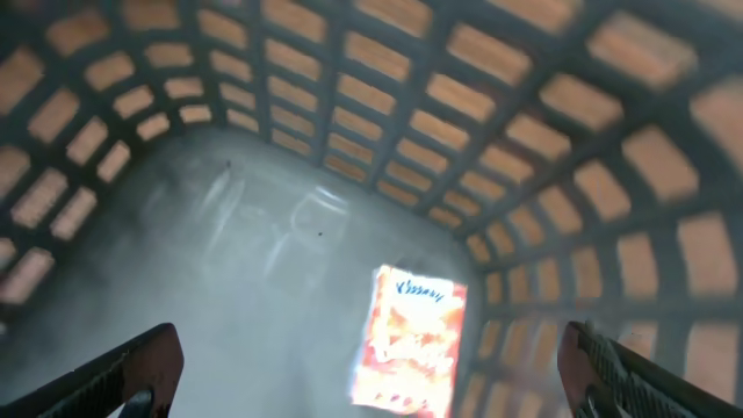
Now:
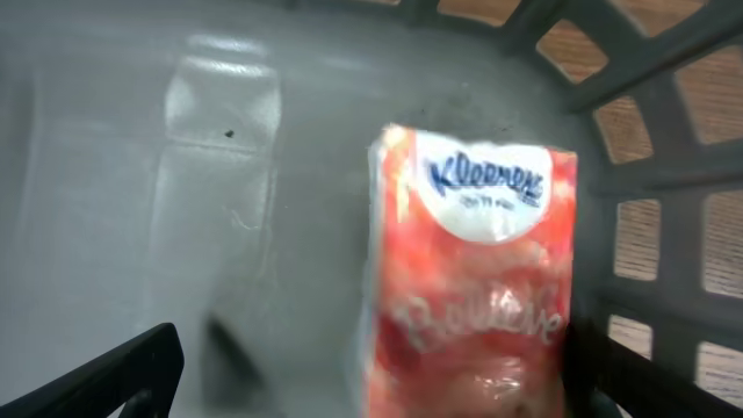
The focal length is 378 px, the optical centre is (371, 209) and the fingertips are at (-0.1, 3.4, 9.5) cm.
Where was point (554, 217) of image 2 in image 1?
[451, 313]
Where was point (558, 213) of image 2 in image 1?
[453, 311]
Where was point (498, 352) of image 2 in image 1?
[415, 369]
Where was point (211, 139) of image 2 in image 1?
[310, 234]
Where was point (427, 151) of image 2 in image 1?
[395, 277]
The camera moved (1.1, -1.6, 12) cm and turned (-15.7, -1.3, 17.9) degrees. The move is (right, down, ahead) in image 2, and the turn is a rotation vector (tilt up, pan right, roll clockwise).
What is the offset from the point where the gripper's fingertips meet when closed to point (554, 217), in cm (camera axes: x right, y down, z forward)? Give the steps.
In image 1: (451, 313)
Lens distortion: small
With the camera's turn undone = (451, 313) rotated by (15.7, 1.3, -17.9) degrees = (469, 179)
Parallax in x = 469 − 554 = -85 px
Pixels from centre = 469 − 371 = 98 px
Depth = (focal length × move right − pixels from centre × move ahead) ÷ parallax = (378 × 1.1 − 98 × 12) ÷ (-85) = (415.8 − 1176) ÷ (-85) = -760.2 ÷ (-85) = 8.9 cm
Right of the camera = (x − centre x) × depth ÷ focal length = (554 − 371) × 8.9 ÷ 378 = 4.3 cm
Down from the camera = (y − centre y) × depth ÷ focal length = (217 − 209) × 8.9 ÷ 378 = 0.2 cm
From the fingertips = (right, down, depth) − fingertips = (4.3, 0.2, 8.9) − (-0.1, 3.4, 9.5) = (4.4, -3.2, -0.6) cm
Is that point where the fingertips would close? no
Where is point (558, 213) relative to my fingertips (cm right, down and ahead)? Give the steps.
In image 1: (453, 311)
Lens distortion: small
With the camera's turn undone = (453, 311) rotated by (15.7, 1.3, -17.9) degrees = (471, 176)
Parallax in x = 471 − 558 = -87 px
Pixels from centre = 471 − 371 = 100 px
Depth = (focal length × move right − pixels from centre × move ahead) ÷ parallax = (378 × 1.1 − 100 × 12) ÷ (-87) = (415.8 − 1200) ÷ (-87) = -784.2 ÷ (-87) = 9.0 cm
Right of the camera = (x − centre x) × depth ÷ focal length = (558 − 371) × 9.0 ÷ 378 = 4.5 cm
Down from the camera = (y − centre y) × depth ÷ focal length = (213 − 209) × 9.0 ÷ 378 = 0.1 cm
From the fingertips = (right, down, depth) − fingertips = (4.5, 0.1, 9.0) − (-0.1, 3.4, 9.5) = (4.6, -3.3, -0.5) cm
Is that point where the fingertips would close? no
